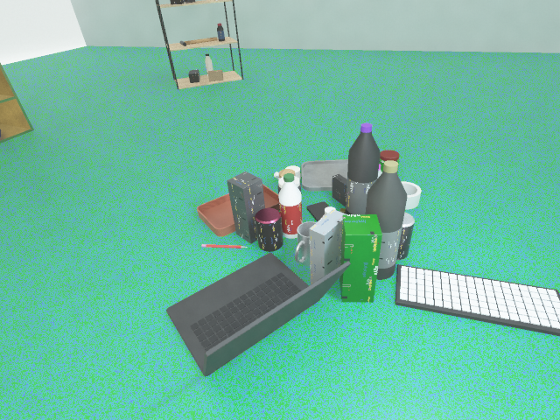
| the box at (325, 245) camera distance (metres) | 0.770 |
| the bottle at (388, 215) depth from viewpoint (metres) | 0.761 |
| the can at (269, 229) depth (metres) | 0.942 |
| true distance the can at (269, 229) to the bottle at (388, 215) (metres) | 0.331 |
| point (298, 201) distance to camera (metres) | 0.974 |
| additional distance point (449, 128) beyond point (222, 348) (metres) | 1.082 |
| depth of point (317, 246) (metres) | 0.783 |
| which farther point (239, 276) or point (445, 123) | point (445, 123) |
